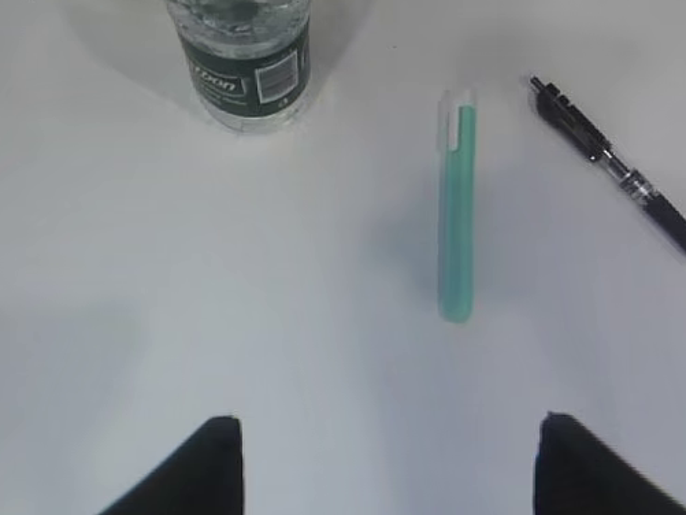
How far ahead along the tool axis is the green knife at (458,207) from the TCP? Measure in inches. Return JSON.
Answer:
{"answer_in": 9.7}
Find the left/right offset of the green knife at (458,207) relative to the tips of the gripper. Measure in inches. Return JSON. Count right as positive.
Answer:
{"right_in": 1.5}
